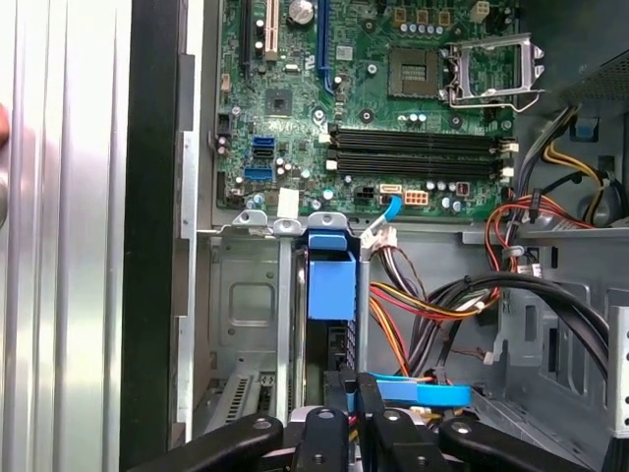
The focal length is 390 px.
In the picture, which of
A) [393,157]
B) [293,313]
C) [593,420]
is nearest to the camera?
[293,313]

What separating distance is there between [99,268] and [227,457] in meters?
0.28

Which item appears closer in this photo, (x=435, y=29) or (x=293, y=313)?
(x=293, y=313)

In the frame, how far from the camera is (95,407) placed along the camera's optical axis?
12.84 inches

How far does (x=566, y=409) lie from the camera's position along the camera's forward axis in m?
0.26

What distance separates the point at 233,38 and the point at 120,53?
0.10m

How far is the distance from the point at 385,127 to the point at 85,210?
0.26 metres

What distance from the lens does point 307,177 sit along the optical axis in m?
0.32

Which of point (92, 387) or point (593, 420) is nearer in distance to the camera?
point (593, 420)

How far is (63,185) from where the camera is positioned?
0.33m

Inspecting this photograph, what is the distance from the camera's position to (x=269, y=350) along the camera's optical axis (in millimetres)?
332

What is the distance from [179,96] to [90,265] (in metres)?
0.23

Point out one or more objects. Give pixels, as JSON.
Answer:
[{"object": "cables", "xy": [470, 283]}]

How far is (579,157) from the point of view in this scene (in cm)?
34.5

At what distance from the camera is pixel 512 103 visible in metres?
0.32

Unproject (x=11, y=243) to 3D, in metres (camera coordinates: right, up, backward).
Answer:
(-0.254, -0.002, -0.322)

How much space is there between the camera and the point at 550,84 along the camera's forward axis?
29.8cm

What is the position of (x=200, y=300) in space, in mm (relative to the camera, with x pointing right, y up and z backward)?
(-87, -45, -296)
